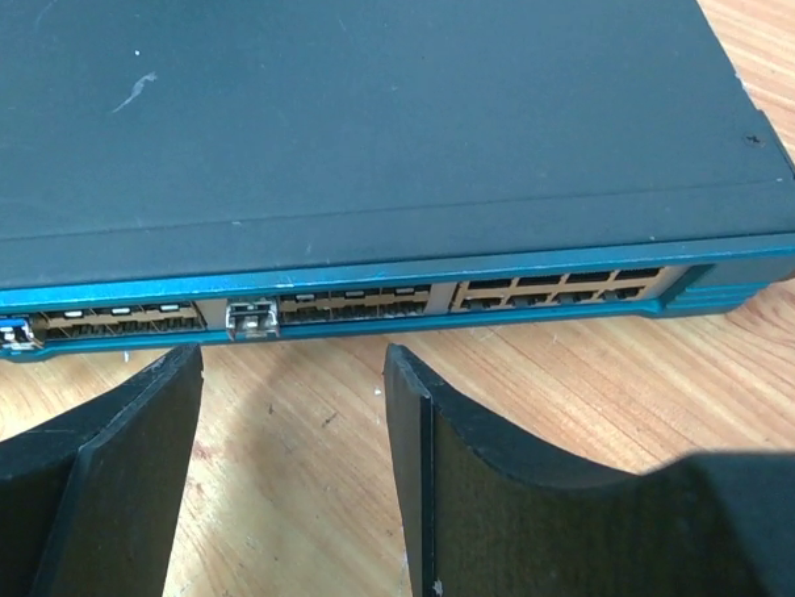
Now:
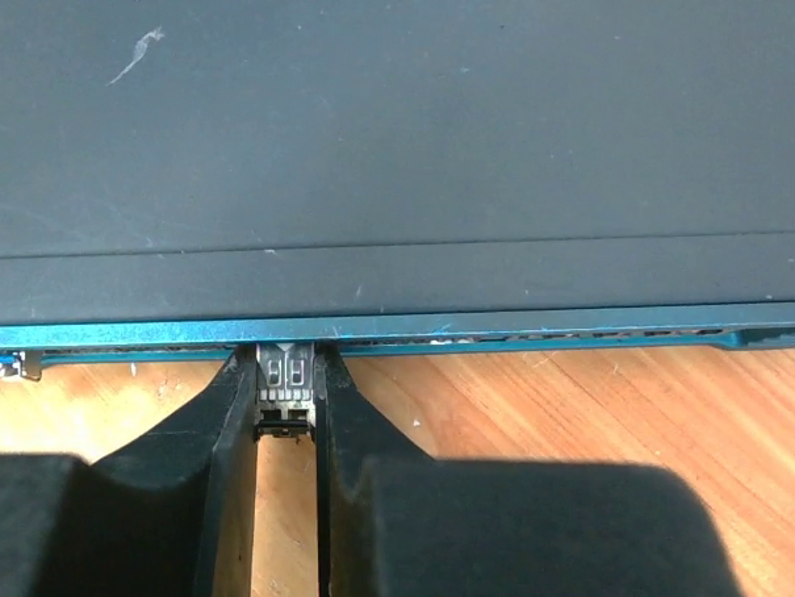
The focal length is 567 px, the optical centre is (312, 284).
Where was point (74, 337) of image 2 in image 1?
[73, 295]
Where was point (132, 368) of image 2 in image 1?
[125, 356]
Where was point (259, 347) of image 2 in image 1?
[228, 304]
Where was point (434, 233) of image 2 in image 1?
[371, 205]
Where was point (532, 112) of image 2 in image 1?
[449, 115]
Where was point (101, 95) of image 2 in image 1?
[106, 120]
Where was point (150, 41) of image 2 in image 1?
[145, 82]
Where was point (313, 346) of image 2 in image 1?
[274, 306]
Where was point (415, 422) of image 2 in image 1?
[376, 391]
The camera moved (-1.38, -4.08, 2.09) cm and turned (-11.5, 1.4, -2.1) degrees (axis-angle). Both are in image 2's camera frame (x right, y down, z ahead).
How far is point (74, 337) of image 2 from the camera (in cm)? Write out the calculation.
Same point in image 1: (73, 295)
Lens distortion: small
Corrected for the turn = (73, 295) rotated by (11.5, -1.4, 2.1) degrees = (54, 170)
Shift in y = 170 − 337 = -167 px
Pixels from centre = 170 − 284 = -114 px
Depth = (focal length × move down − pixels from centre × move ahead) / shift = (567 × (-4.08) − (-114) × 2.09) / (-167) = (-2313.36 − (-238.26)) / (-167) = -2075.1 / (-167) = 12.4 cm
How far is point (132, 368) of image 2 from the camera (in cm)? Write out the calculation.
Same point in image 1: (125, 356)
Lens distortion: small
Corrected for the turn = (125, 356) rotated by (11.5, -1.4, 2.1) degrees = (110, 235)
Shift in y = 235 − 368 = -133 px
Pixels from centre = 235 − 284 = -49 px
Depth = (focal length × move down − pixels from centre × move ahead) / shift = (567 × (-4.08) − (-49) × 2.09) / (-133) = (-2313.36 − (-102.41)) / (-133) = -2210.95 / (-133) = 16.6 cm
